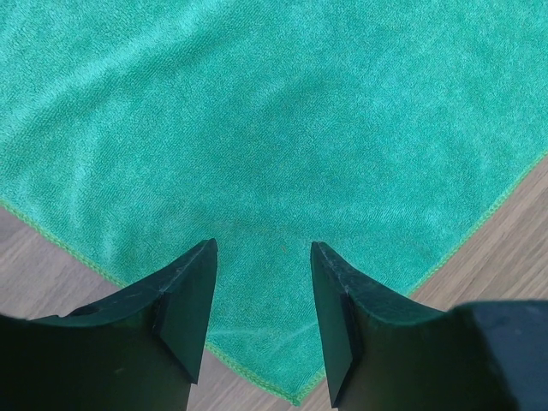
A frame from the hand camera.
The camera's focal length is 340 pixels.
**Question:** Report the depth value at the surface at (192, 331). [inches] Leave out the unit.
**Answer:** 4.2

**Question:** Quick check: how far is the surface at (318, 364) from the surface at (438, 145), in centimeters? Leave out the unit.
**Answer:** 16.6

